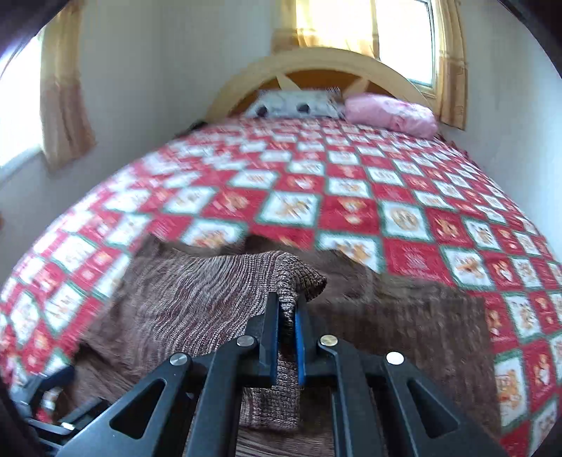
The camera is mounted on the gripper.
farther target (point x=344, y=157, point x=177, y=346): point x=344, y=157
point x=204, y=251 depth value: 254 mm
depth to point x=228, y=226: 300 mm
farther object (point x=163, y=280 | point x=158, y=216): point x=158, y=216
